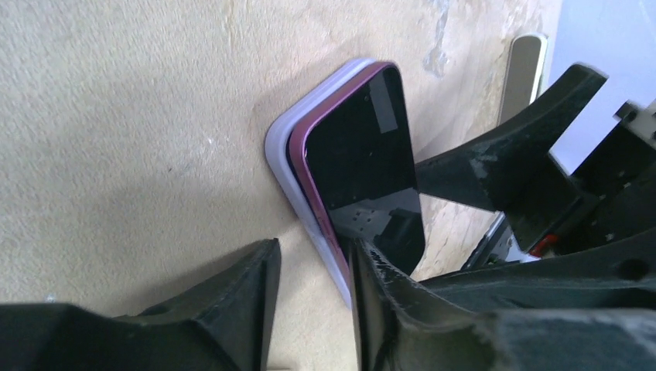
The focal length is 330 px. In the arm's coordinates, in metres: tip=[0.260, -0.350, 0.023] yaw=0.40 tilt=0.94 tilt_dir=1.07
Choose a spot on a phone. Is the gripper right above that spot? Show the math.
Phone: at (351, 158)
Spot straight below the gripper: (290, 233)
Offset right in the picture ≈ 0.016 m
Offset up in the picture ≈ 0.036 m
Picture right, in the arm's axes = (cos(yaw), sin(yaw)) = (cos(0.40), sin(0.40)) = (0.921, 0.389)
Picture up, in the arm's axes = (-sin(yaw), cos(yaw)) = (-0.389, 0.921)
Move = offset right × picture right + offset up × picture up = 0.016 × (0.921, 0.389) + 0.036 × (-0.389, 0.921) = (0.001, 0.039) m
New position = tip + move = (0.260, -0.350) + (0.001, 0.039) = (0.261, -0.311) m
Distance to move = √(0.001² + 0.039²) = 0.039 m
Lined up (within 0.02 m)? 0.039 ≥ 0.02, so no
